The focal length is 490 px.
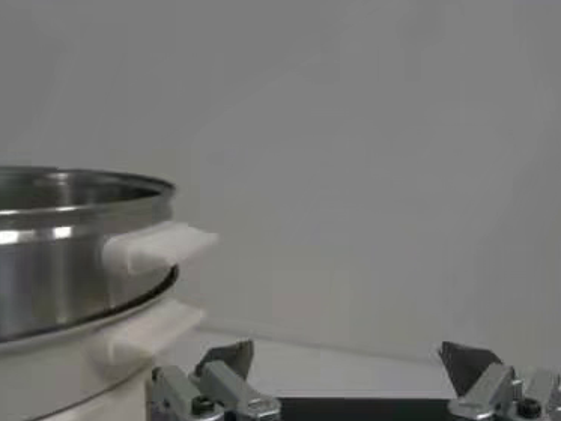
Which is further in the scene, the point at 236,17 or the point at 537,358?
the point at 236,17

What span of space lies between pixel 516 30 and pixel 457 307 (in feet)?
1.019

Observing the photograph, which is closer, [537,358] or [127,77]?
[537,358]

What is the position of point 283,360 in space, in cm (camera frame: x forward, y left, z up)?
(55.4, -0.4, -17.0)

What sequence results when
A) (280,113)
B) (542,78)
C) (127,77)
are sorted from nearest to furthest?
1. (542,78)
2. (280,113)
3. (127,77)

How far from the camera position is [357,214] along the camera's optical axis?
1.942 feet

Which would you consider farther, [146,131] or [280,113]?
[146,131]

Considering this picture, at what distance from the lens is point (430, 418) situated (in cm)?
15.1

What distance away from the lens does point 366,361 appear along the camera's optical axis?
571mm

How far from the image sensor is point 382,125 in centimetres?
56.4

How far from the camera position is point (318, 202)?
0.607m

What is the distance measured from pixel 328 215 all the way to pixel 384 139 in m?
0.114

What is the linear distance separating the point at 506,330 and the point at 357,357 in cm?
17.9

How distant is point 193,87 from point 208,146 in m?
0.076

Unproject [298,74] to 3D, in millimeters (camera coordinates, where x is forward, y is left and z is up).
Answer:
(593, -23, 161)

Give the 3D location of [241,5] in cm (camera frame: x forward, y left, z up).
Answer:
(60.6, 4.5, 24.4)

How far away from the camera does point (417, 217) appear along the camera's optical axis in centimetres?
56.5

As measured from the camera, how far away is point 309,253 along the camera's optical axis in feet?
2.040

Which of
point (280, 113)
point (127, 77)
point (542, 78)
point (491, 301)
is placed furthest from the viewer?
point (127, 77)

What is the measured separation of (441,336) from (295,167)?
272mm

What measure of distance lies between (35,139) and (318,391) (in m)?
0.547

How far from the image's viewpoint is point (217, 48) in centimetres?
62.7

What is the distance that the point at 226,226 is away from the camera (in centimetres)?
65.8
